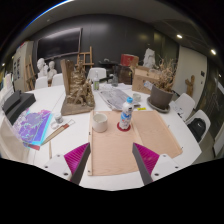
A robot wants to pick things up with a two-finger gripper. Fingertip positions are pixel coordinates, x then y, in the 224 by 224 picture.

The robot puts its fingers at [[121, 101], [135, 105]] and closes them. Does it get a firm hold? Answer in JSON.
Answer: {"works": true}

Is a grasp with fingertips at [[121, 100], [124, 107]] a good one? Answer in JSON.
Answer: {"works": false, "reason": "misses"}

